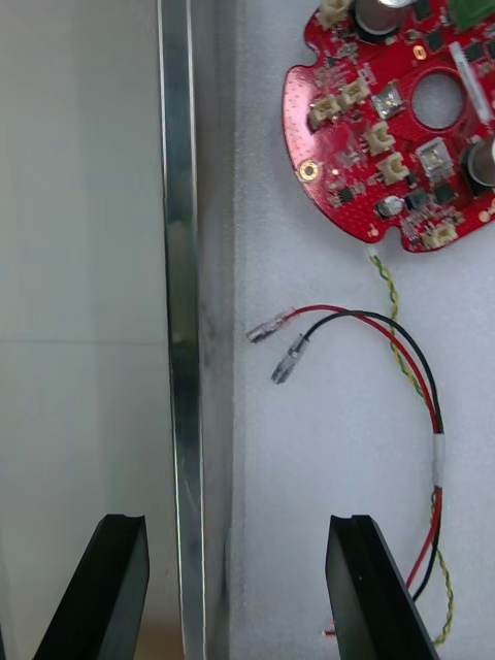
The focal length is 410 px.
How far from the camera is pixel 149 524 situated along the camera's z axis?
0.203 meters

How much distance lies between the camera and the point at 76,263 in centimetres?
17.7

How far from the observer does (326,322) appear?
6.44 inches

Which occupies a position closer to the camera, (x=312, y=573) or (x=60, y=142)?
(x=60, y=142)

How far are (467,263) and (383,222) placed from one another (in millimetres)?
40

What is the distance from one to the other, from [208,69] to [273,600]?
0.746 ft

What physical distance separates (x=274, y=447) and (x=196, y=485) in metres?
0.039

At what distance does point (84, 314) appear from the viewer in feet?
0.599

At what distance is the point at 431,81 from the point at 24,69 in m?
0.155

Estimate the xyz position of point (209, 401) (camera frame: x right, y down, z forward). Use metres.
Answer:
(-0.011, 0.028, 0.157)

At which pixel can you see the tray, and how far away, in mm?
(177, 259), 140 mm

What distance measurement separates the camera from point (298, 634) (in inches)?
7.58

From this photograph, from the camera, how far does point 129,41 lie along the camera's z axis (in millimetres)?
156

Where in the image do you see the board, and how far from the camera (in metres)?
(398, 124), 0.136 metres

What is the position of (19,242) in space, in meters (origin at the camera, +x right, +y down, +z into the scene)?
(-0.097, -0.038, 0.178)

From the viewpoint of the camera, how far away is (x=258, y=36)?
14.5cm

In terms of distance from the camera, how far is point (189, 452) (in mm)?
155

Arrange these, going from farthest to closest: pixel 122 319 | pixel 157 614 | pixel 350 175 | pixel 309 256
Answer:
pixel 157 614 → pixel 122 319 → pixel 309 256 → pixel 350 175
